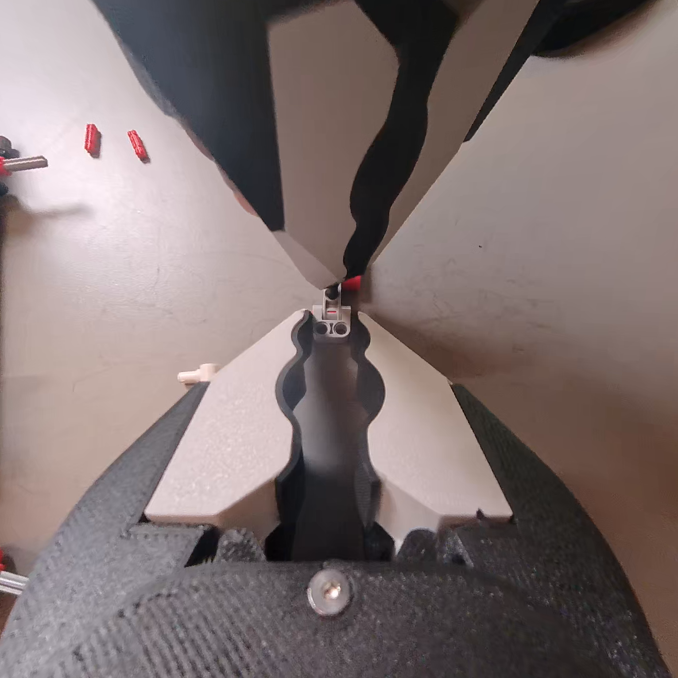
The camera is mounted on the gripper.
Operator: Camera-to-spot at (634, 172) range? Report lengths in cm. Number only.
Robot: 19.3
Operator: What's the distance from my viewpoint to the spot at (499, 251)? Report lengths in cm. Number only.
Robot: 17.4
Operator: Find the distance between the spot at (541, 160) and the camera. Report lengths in cm. Number only.
Robot: 19.2
Operator: Camera distance of the spot at (315, 469)? Report lengths in cm. Number only.
Robot: 13.8
Operator: The spot at (20, 162) and the spot at (677, 190): which is further from the camera?
Robot: spot at (677, 190)
Operator: distance camera the spot at (208, 252)
Report lengths in cm. Number only.
Robot: 16.4
